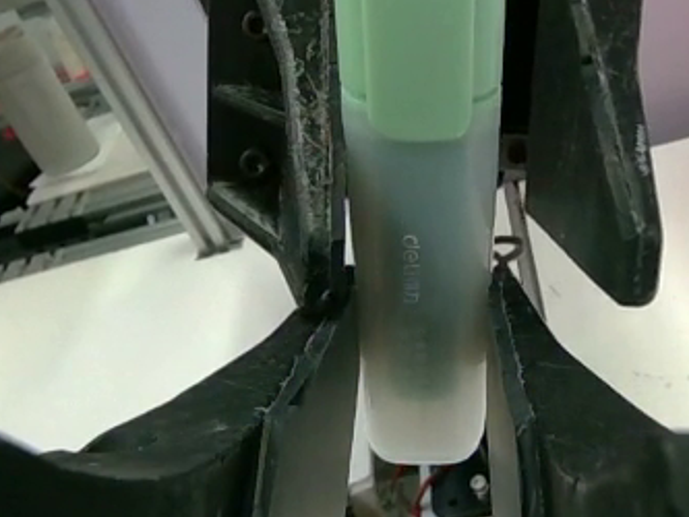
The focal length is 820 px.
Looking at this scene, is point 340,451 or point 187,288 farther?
point 187,288

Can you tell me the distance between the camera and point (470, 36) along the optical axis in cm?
10.7

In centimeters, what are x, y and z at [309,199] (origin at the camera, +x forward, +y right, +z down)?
(12.7, -0.5, -0.9)

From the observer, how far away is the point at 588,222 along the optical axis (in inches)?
5.48

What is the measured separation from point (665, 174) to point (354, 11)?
660 millimetres

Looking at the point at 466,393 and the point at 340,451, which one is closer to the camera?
the point at 340,451

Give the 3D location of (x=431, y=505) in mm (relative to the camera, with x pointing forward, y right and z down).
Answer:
(546, 58, 162)

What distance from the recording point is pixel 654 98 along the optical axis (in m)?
0.75

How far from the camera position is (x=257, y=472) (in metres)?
0.07

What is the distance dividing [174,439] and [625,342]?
1.822 feet

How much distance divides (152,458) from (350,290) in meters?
0.07

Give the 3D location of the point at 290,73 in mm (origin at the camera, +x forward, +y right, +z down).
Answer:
(135, -9, -31)

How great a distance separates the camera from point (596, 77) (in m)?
0.14

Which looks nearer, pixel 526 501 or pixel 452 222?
pixel 526 501

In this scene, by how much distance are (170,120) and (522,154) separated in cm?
63.5

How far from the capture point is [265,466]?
0.08 meters

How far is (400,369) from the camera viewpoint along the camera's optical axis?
0.461ft

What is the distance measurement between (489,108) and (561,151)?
46 millimetres

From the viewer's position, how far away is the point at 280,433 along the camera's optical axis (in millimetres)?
83

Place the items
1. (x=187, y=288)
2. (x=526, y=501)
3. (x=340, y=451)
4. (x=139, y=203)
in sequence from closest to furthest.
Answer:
(x=526, y=501) → (x=340, y=451) → (x=187, y=288) → (x=139, y=203)

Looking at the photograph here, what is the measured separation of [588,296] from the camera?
2.073 ft

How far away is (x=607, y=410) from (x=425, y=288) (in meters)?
0.05

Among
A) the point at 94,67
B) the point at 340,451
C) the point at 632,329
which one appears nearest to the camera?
the point at 340,451
